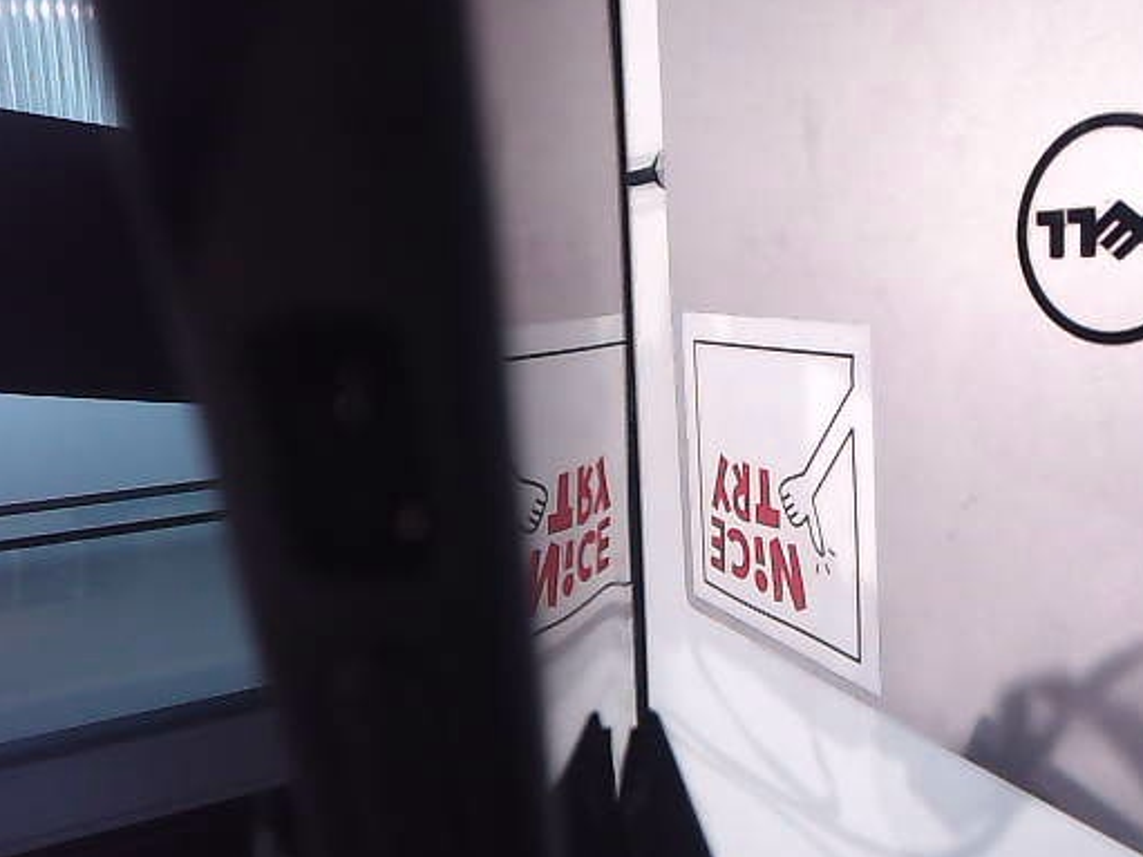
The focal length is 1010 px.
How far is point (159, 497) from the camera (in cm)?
324.3
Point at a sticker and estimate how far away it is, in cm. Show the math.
Location: (775, 390)
Opposite edges: (776, 320), (785, 645)
Size in pixels = sqrt((785 - 776)**2 + (645 - 320)**2) = 325 px
Actual size ~ 9.1 cm
Depth = focal length * actual size / size in pixels = 1010 * 9.1 / 325 = 28.3 cm
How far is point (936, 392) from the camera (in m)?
0.22
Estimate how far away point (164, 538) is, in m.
3.26
